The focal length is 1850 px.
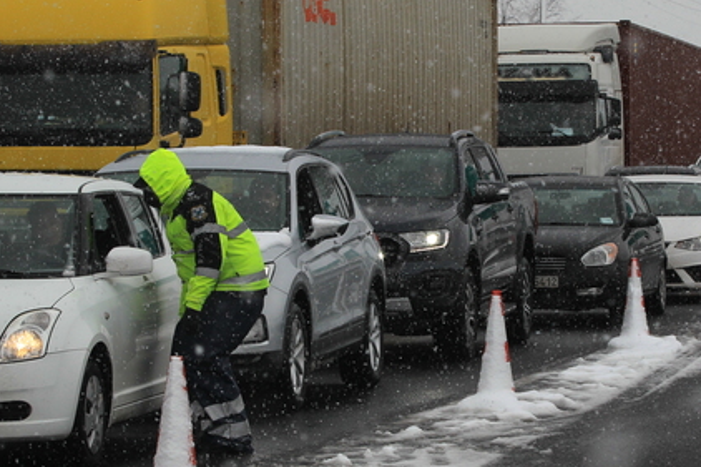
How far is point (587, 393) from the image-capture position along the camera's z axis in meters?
13.0

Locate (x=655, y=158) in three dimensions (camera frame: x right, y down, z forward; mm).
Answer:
(5185, -1270, 31272)

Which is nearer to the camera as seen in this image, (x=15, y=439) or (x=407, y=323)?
(x=15, y=439)

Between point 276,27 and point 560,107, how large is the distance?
947cm

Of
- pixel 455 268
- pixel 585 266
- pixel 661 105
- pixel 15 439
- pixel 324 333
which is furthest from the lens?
pixel 661 105

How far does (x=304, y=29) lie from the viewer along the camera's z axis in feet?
61.4

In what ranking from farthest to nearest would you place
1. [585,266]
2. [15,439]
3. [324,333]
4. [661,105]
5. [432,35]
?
[661,105], [432,35], [585,266], [324,333], [15,439]

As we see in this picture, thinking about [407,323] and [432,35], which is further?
[432,35]

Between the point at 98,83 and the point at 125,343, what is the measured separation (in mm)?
7024

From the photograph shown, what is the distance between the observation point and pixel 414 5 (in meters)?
22.4

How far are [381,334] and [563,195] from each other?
7.25 m

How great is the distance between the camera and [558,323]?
20.2 m

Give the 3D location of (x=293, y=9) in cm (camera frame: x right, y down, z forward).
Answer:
(-57, -225, 1847)

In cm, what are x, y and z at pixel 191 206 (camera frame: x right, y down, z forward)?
(-83, -14, 974)

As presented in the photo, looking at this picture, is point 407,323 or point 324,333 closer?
point 324,333

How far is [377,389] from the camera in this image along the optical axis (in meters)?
13.5

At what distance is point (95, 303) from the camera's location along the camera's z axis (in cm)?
970

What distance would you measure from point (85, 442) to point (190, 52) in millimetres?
8057

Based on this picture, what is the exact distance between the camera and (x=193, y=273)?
983 cm

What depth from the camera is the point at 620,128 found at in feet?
92.0

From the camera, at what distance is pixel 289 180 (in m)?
12.8

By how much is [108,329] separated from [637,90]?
20452 millimetres

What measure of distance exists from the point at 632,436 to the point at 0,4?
8.86 m
